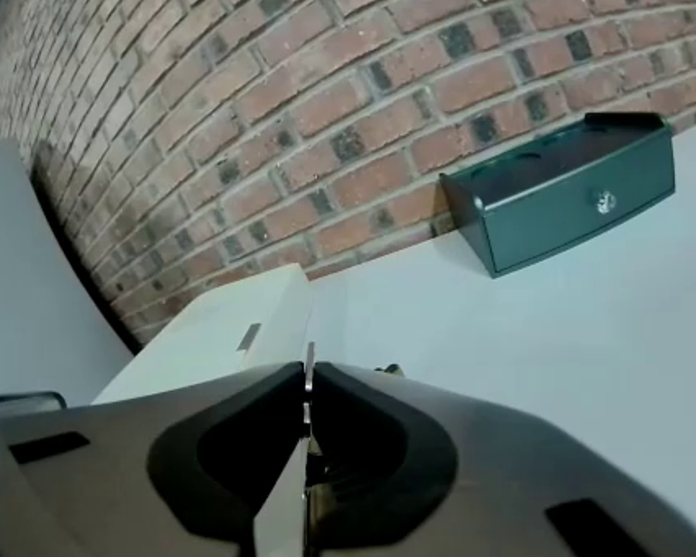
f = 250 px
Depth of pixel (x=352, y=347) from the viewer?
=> Pixel (x=352, y=347) sits about 0.241 m away.
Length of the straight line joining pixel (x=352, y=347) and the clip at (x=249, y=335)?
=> The distance is about 0.097 m.
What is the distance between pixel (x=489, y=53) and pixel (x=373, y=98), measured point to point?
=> My estimate is 0.167 m.
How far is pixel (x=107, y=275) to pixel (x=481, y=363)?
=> 0.873 m or so.
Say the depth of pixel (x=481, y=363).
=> Approximately 0.166 m.
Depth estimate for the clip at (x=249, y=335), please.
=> That's 0.210 m.
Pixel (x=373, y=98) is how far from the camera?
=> 0.271 m or so.
